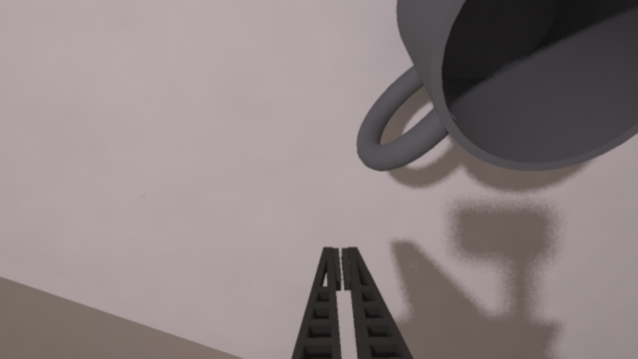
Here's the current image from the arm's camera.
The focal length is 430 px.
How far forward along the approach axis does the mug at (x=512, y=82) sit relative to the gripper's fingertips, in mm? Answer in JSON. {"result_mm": 73}
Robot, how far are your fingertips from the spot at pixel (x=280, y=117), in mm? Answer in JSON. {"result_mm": 101}
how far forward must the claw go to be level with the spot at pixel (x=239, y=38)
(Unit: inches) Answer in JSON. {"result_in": 3.9}
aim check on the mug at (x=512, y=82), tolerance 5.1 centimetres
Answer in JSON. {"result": false}
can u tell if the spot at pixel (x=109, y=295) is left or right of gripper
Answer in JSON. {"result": "left"}
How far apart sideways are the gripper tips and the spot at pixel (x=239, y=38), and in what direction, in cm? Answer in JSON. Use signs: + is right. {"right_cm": -4.2}
